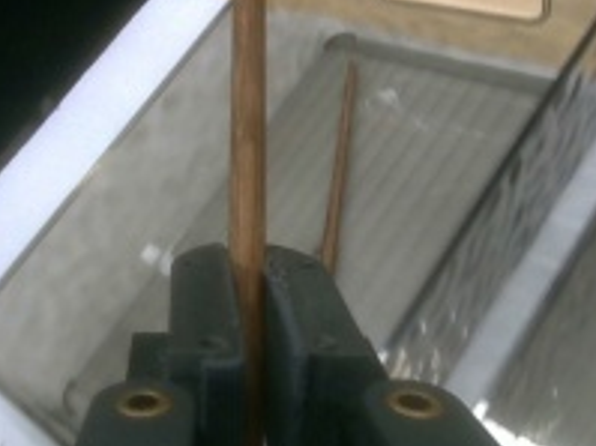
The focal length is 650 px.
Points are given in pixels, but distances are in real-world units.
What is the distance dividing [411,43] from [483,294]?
0.160m

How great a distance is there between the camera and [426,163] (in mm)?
322

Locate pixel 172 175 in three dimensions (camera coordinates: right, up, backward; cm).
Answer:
(-6.3, 2.4, -32.0)

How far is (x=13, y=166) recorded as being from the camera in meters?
0.410

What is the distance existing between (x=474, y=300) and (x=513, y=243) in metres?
0.030

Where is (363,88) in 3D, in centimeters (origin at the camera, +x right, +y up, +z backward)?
(3.3, 7.1, -35.8)

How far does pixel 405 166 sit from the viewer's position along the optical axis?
32.4cm

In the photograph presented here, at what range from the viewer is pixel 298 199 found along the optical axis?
33.1 cm

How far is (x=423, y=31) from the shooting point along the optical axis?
1.157 feet

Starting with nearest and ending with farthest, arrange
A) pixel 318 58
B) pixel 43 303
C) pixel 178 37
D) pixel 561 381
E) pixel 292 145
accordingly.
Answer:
1. pixel 561 381
2. pixel 43 303
3. pixel 292 145
4. pixel 318 58
5. pixel 178 37

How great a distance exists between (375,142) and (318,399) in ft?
0.890

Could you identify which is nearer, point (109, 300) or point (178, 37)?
point (109, 300)

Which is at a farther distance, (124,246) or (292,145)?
(292,145)

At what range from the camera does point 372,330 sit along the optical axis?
0.926 ft

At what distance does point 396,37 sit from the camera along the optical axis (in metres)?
0.366

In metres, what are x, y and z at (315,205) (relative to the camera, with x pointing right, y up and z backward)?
(0.007, 0.008, -0.326)

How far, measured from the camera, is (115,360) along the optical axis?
308mm

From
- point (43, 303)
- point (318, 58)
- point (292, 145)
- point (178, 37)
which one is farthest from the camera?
point (178, 37)

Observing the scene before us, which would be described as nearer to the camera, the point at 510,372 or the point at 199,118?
the point at 510,372

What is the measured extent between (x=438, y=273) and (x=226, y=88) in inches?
6.60

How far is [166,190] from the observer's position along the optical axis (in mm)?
319

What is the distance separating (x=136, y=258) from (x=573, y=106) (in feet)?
0.651

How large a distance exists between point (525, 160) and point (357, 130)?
12.1 cm
